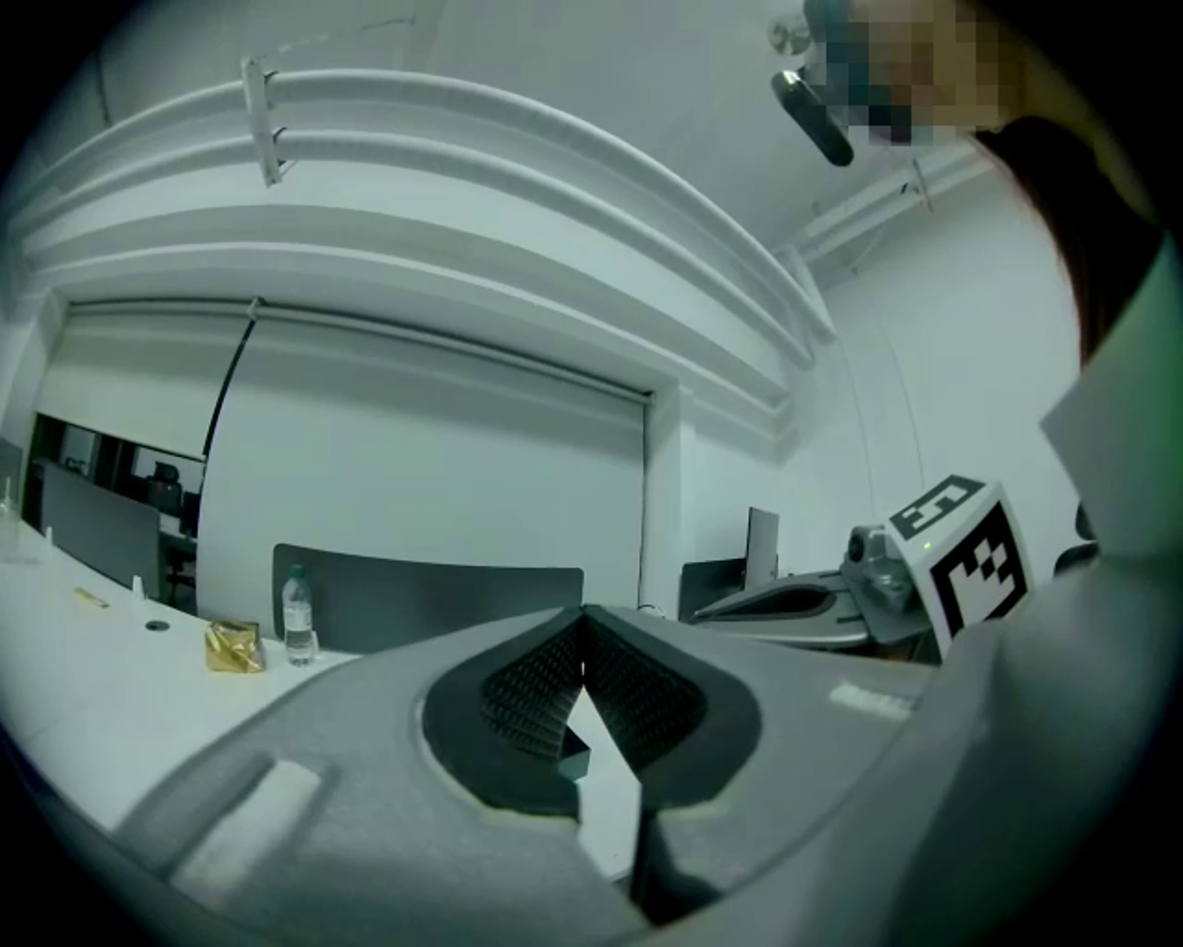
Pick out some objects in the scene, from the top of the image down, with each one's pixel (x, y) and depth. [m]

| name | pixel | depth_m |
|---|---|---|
| white roller blind | [341, 441] | 0.752 |
| computer monitor | [762, 537] | 0.995 |
| gray desk divider panel | [361, 603] | 0.512 |

